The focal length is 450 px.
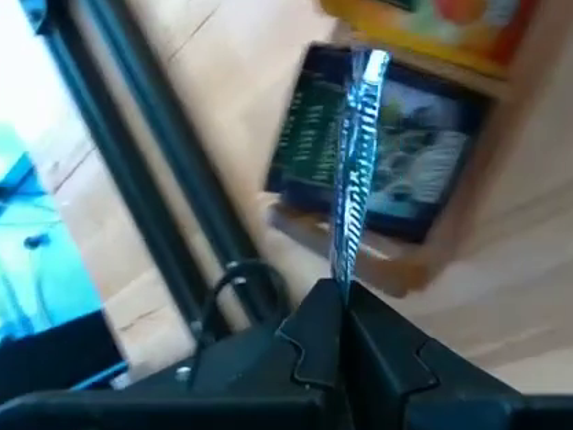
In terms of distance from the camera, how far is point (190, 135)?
286 mm

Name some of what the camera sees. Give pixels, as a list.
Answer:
- thin sachet (352, 168)

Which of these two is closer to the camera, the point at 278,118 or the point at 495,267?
the point at 495,267

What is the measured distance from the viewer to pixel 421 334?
0.076 metres

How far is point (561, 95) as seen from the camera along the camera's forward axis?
0.584 feet

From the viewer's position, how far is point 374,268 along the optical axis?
0.607 ft

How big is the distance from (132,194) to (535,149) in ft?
0.816

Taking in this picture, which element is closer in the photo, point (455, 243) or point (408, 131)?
point (408, 131)

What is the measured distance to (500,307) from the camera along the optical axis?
0.206m

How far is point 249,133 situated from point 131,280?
170 mm

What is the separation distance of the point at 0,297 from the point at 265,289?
2.591 meters

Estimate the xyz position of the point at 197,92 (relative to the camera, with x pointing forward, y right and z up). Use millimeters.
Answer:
(287, -56, 78)

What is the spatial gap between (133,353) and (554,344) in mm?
315

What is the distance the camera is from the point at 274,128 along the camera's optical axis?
0.850 feet

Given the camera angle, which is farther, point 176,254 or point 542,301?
point 176,254

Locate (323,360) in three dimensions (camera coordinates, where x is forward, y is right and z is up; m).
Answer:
(0.065, 0.006, -0.022)

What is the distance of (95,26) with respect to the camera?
0.304 meters

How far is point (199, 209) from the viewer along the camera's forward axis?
0.280 m
